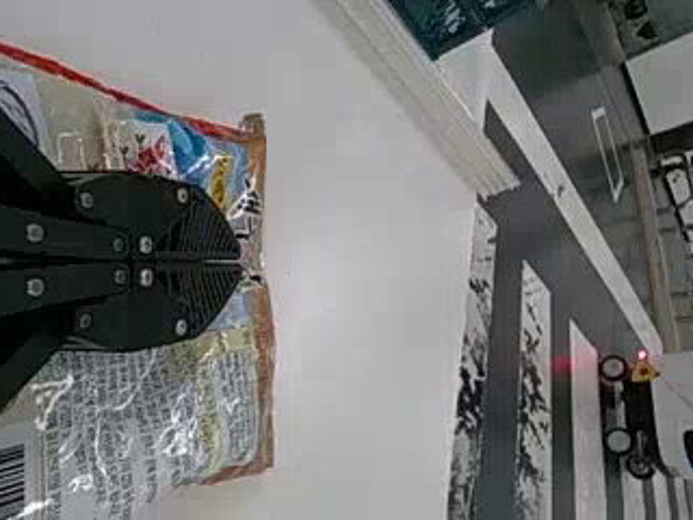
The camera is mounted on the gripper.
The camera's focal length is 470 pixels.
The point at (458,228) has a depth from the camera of 0.5 m.
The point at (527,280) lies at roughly 2.6 m from the camera.
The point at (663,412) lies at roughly 2.8 m from the camera.
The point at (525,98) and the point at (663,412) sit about 2.3 m from each other.
